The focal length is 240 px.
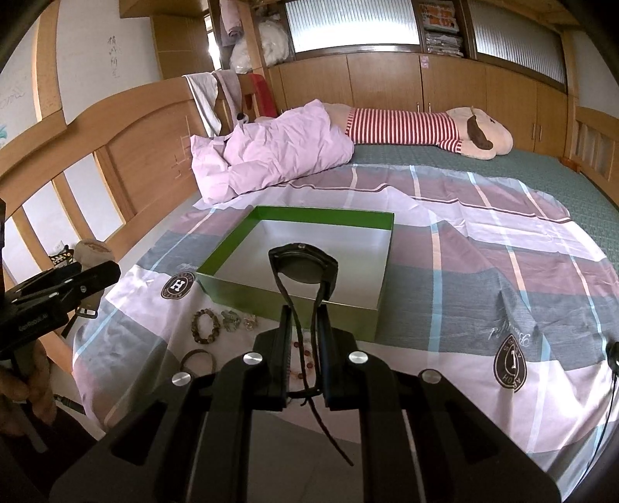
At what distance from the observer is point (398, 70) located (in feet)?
2.917

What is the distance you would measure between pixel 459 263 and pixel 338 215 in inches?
9.28

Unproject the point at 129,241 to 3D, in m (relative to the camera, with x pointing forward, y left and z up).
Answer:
(0.537, 0.496, 0.029)

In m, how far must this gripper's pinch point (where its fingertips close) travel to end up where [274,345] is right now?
0.047

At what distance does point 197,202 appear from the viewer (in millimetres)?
731

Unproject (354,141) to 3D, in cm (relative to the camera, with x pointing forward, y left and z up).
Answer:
(97.7, -21.7, 50.0)

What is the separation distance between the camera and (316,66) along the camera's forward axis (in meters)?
0.996

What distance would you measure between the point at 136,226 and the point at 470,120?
1.312 m

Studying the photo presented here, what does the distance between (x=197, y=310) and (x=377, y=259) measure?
322 mm

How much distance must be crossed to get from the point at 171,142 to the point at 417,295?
804mm

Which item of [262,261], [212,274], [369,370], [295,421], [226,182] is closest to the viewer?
[369,370]

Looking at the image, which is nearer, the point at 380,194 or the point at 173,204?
the point at 380,194

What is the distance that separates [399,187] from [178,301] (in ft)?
1.982

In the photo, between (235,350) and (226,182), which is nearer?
(235,350)

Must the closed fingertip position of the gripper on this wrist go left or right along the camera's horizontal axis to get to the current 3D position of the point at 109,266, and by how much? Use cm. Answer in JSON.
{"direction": "left", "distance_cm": 15.5}

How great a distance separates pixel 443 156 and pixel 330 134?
467 millimetres

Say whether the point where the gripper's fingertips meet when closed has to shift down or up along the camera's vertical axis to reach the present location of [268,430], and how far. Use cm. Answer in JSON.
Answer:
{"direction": "down", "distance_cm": 16.6}

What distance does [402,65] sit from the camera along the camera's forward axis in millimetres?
861

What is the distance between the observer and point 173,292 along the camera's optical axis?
419mm

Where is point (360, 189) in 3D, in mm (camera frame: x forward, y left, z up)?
(627, -150, 170)

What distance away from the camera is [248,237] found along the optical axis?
18.32 inches

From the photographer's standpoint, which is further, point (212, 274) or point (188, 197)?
point (188, 197)

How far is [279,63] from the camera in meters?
1.041

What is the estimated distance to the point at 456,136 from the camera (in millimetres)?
783

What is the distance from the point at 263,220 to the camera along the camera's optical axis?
0.495m

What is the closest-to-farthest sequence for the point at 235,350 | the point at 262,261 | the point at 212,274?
the point at 235,350 < the point at 212,274 < the point at 262,261

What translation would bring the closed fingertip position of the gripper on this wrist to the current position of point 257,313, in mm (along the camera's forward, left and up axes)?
(218, 74, -57)
